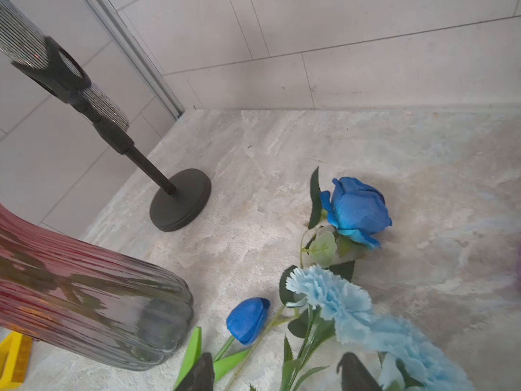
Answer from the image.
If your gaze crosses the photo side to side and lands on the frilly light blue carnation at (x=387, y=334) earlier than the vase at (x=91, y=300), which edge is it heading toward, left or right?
Left.
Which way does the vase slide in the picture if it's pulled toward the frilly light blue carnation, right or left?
Right.
